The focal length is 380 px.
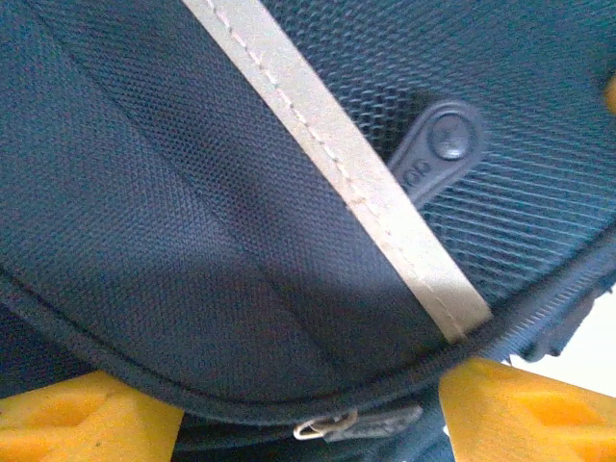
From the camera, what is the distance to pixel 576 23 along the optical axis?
8.2 centimetres

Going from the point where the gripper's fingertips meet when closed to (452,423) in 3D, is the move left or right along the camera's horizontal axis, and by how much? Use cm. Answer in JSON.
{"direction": "right", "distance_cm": 3.2}

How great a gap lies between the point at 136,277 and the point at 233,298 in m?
0.02

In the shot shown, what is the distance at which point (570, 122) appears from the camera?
0.08 meters

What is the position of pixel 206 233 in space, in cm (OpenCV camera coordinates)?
(-2.1, 0.0, 8.0)

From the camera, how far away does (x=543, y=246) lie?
81 millimetres

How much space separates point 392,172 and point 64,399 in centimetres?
7.6

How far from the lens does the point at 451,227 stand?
80mm

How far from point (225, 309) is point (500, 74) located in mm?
77

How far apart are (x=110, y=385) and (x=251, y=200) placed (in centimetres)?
4.5

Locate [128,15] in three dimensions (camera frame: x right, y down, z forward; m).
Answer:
(-0.036, -0.044, 0.076)

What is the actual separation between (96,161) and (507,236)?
0.09m

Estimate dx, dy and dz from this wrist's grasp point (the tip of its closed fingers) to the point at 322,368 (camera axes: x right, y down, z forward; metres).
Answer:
(0.002, -0.005, -0.010)

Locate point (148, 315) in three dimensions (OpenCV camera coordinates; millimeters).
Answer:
(-32, 17, 77)

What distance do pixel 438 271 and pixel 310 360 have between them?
3.4 cm

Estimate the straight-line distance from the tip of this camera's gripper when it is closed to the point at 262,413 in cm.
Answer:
2.0

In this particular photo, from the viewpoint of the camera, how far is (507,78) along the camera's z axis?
8.1 cm

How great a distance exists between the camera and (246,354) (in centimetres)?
8.0

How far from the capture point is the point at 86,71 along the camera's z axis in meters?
0.08

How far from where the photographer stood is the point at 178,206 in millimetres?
80

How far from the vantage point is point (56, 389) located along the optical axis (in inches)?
2.77
